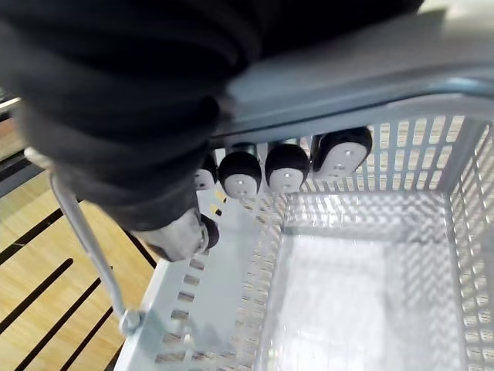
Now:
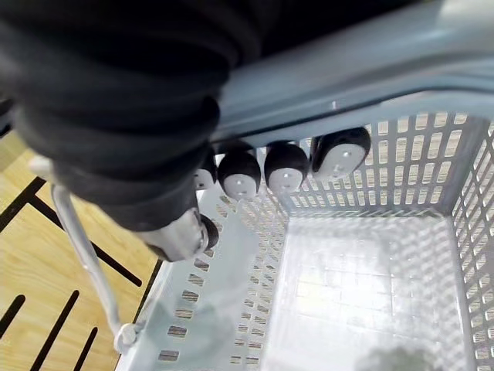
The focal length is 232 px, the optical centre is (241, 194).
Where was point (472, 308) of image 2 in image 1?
out of view
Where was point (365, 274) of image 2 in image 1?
[330, 317]
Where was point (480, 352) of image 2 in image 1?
out of view
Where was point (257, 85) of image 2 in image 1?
on the gripper
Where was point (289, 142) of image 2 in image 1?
on the gripper
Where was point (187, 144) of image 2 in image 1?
on the gripper
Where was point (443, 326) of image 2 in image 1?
out of view
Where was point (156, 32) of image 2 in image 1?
on the gripper
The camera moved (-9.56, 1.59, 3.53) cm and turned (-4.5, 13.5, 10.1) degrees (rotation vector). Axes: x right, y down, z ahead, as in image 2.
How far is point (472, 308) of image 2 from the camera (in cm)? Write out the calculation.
Same point in image 1: out of view, so can't triangulate
Depth ≈ 22.7 cm
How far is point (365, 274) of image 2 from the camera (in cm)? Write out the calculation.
Same point in image 1: (330, 317)
Lens distortion: small
Corrected for the turn = (330, 317) rotated by (4.5, -13.5, -10.1) degrees = (286, 276)
Shift in x = 286 - 365 = -79 px
Pixels from centre = 286 - 241 = 45 px
Depth = (focal length × move right - pixels from centre × move ahead) / shift = (232 × (-9.56) - 45 × 3.53) / (-79) = (-2217.92 - 158.85) / (-79) = -2376.77 / (-79) = 30.1 cm
